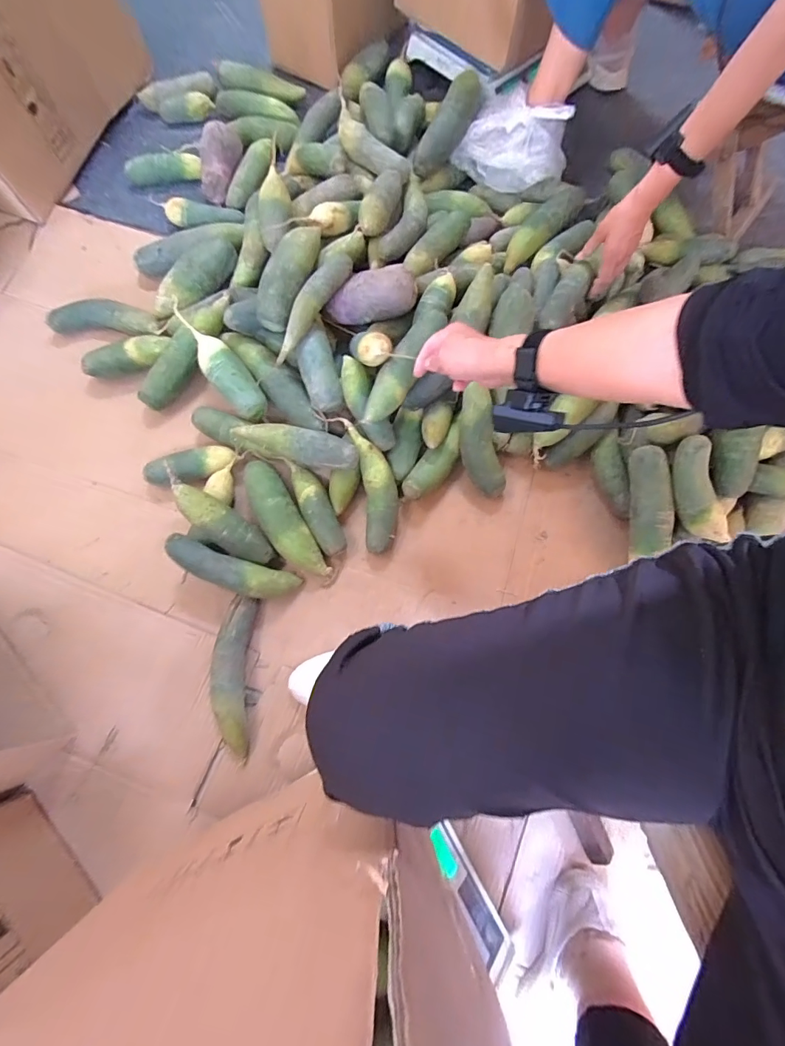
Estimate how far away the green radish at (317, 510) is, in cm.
75.0
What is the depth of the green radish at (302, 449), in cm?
73.5
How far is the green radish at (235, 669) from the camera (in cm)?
67.2
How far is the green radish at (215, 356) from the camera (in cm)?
77.8
